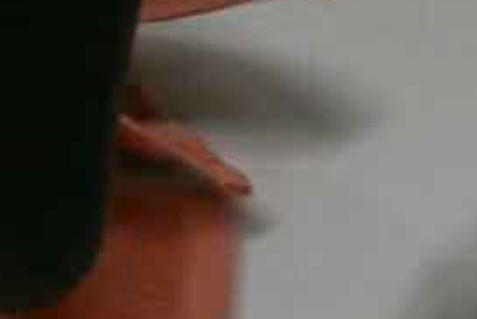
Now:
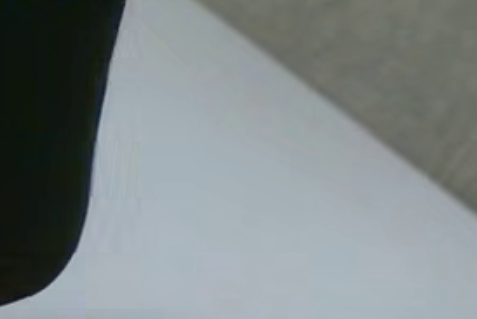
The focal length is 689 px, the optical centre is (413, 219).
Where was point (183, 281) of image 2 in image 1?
[362, 35]
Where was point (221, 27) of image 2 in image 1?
out of view
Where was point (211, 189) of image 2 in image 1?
out of view
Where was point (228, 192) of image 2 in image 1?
out of view
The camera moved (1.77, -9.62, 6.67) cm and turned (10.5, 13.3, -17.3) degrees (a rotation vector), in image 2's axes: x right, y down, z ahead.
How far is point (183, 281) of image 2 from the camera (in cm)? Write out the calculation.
Match in image 1: (362, 35)
Lens distortion: small
With the camera's turn undone = (362, 35) rotated by (-10.5, -13.3, 17.3) degrees = (242, 129)
Shift in y = 129 - 281 = -152 px
Pixels from centre = 129 - 219 = -90 px
Depth = (focal length · move down - pixels from centre · move ahead) / shift = (689 · (-9.62) - (-90) · 6.67) / (-152) = (-6628.18 - (-600.3)) / (-152) = -6027.88 / (-152) = 39.7 cm
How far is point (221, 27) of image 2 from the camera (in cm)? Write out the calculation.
Match in image 1: out of view, so can't triangulate
Depth ≈ 79.8 cm
